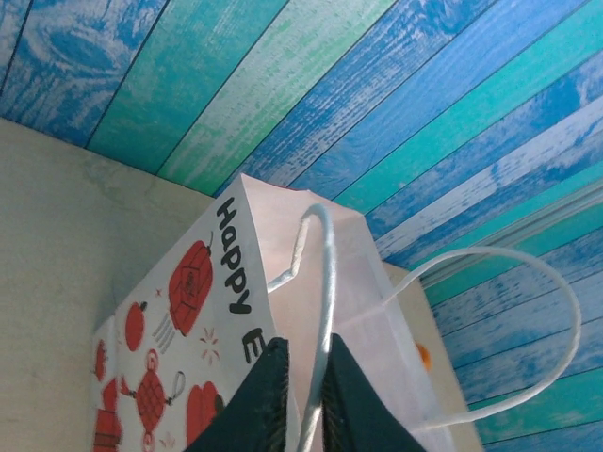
Question: distance left right from fingers to the bag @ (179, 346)?
Answer: left 0.077m

Question: Suppose you drive the end effector forward by 0.047m. Would you still come up short of the bag? True or false?
Answer: true

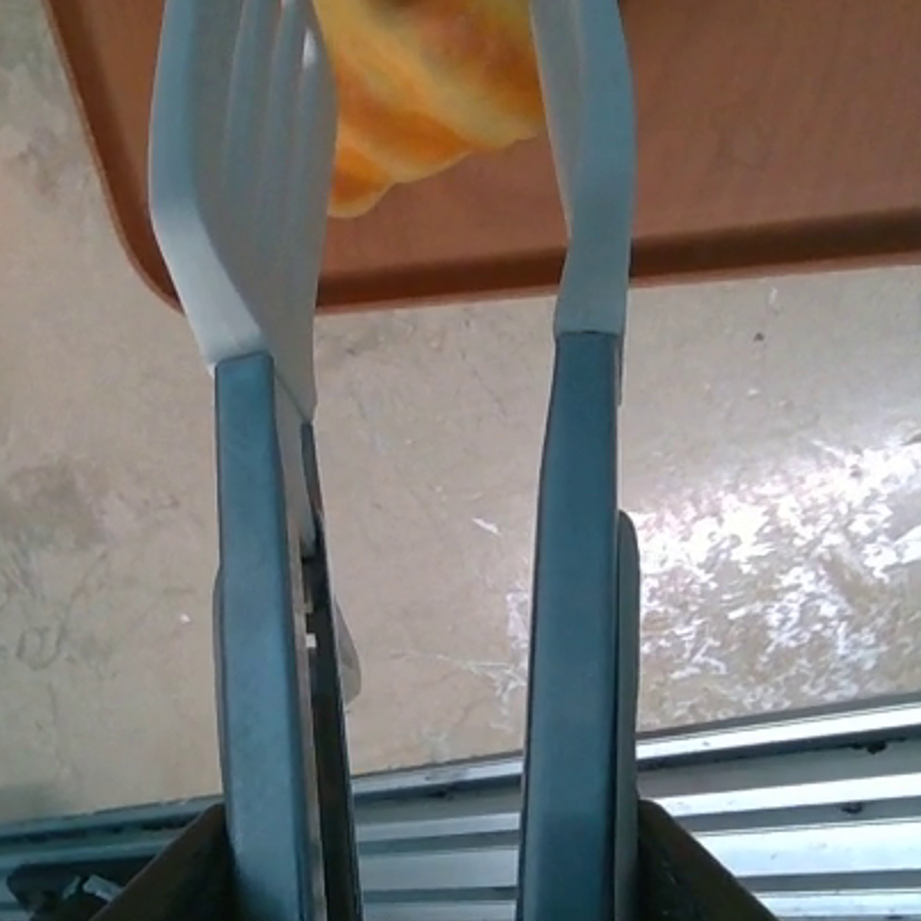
Question: distance left right from fingers to the tray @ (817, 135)?
Answer: right 0.086m

Question: Suppose you drive the end effector forward by 0.3m. Would you still come up short of the bread? True or false?
Answer: false

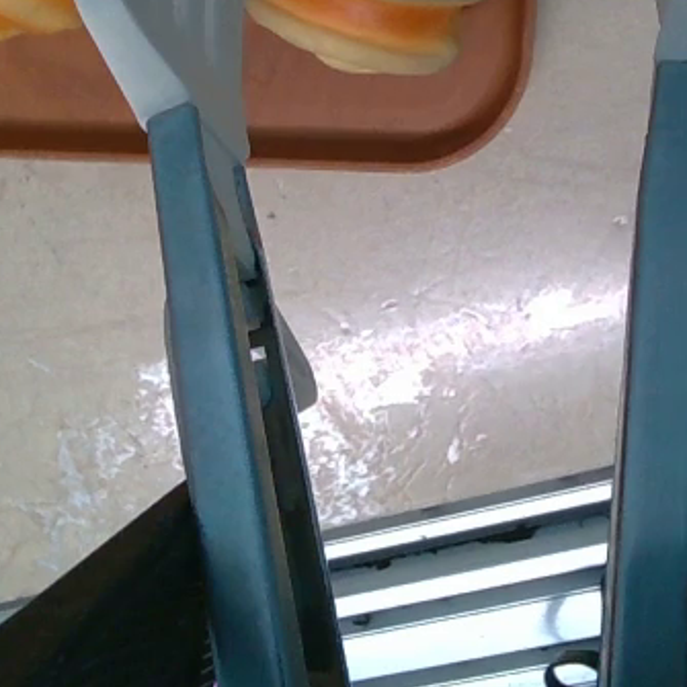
Question: distance left right from fingers to the tray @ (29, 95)?
Answer: left 0.131m

Question: Suppose you drive the end effector forward by 0.21m. Would you still come up short of the tray? True or false?
Answer: false

